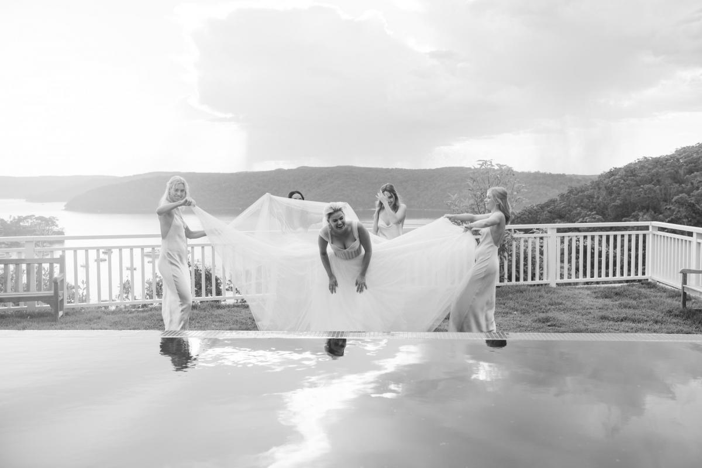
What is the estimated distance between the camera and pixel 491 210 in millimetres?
4621

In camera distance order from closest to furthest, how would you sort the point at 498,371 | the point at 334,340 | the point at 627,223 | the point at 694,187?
the point at 498,371 → the point at 334,340 → the point at 627,223 → the point at 694,187

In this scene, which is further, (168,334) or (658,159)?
(658,159)

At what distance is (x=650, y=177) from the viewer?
66.4 feet

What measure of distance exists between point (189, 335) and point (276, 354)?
0.60m

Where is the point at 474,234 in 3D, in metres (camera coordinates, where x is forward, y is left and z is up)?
(9.12, -1.98, 0.00)

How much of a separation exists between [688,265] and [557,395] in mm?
6981

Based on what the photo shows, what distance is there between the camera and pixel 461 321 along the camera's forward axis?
474 cm

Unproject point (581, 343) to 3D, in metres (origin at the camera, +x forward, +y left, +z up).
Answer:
(2.68, -1.09, -0.51)

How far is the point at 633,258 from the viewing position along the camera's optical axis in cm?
856

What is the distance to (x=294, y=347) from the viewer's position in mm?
2623

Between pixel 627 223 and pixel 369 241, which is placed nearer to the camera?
pixel 369 241

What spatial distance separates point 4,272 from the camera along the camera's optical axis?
21.9 feet

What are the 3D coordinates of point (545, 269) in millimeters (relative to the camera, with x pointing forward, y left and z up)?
(8250, -2822, -514)

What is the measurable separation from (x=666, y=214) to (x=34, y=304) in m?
18.7

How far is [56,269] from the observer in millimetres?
7887

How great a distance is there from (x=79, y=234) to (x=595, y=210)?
57.4 ft

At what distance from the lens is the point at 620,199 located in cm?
1966

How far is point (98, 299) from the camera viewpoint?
699cm

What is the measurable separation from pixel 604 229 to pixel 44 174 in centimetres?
1952

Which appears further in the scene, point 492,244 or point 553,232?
point 553,232

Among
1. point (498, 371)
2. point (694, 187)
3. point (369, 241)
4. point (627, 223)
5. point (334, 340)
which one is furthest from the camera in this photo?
point (694, 187)

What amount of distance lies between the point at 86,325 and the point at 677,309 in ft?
21.5
